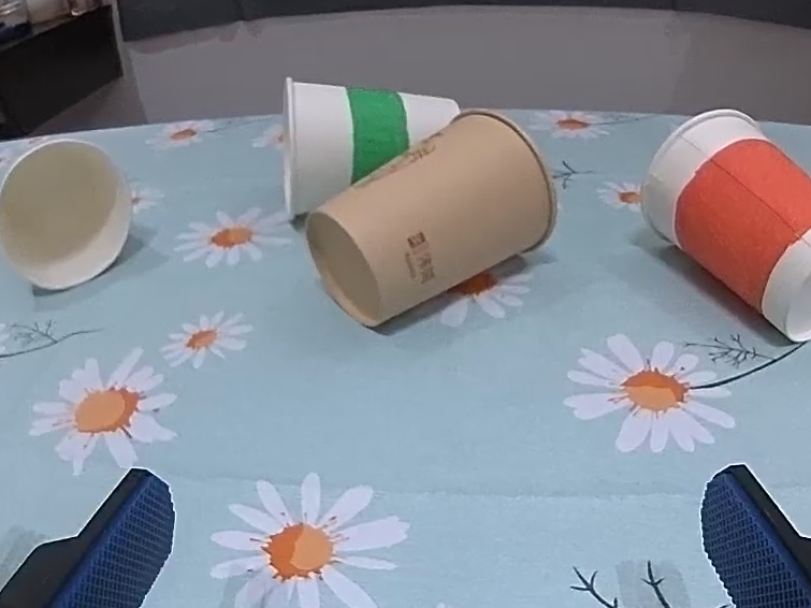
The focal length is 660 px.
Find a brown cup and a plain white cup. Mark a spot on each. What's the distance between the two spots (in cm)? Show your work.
Brown cup: pixel (463, 202), depth: about 25.1 cm
Plain white cup: pixel (63, 207), depth: about 30.2 cm
Difference across the image: about 20.1 cm
Depth difference = 30.2 - 25.1 = 5.1 cm
Distance = sqrt(difference across the image^2 + depth difference^2) = sqrt(20.1^2 + 5.1^2) = 20.7 cm
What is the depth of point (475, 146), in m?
0.260
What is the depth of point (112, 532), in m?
0.087
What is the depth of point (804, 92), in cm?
91.0
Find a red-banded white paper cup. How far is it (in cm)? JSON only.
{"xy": [726, 198], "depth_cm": 24.5}
